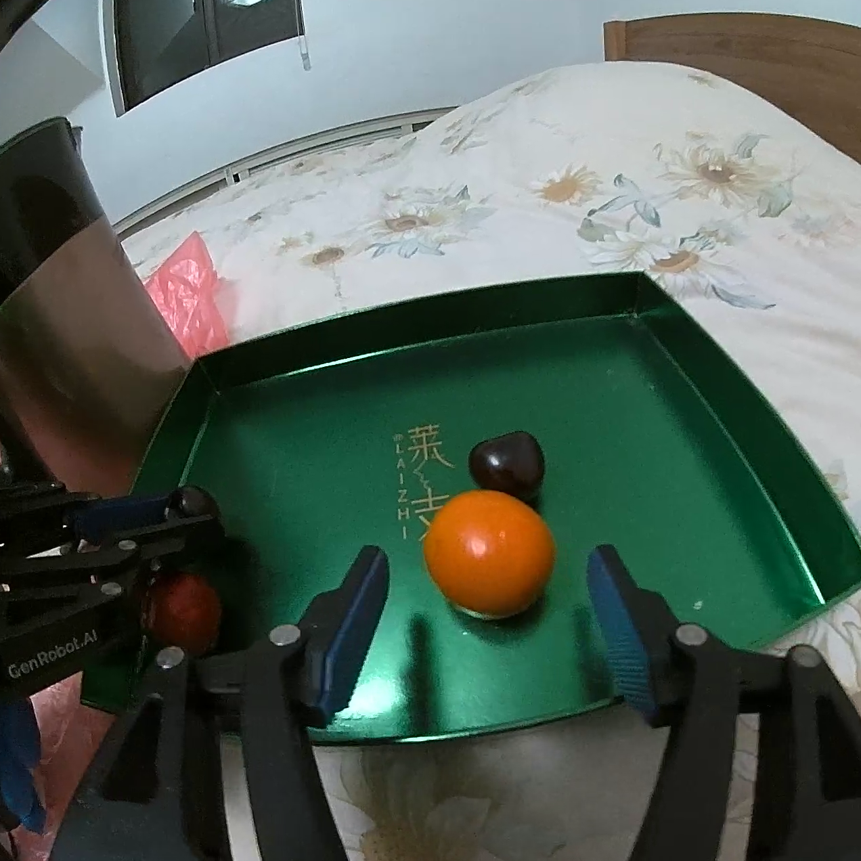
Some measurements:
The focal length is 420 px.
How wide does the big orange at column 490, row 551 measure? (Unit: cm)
3.7 centimetres
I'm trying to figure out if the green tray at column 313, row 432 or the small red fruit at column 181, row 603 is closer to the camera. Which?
the small red fruit
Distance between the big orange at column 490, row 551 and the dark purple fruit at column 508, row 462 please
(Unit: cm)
4.9 centimetres
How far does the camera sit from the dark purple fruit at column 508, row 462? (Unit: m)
0.153 metres
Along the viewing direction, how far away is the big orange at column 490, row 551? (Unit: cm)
11.0 centimetres
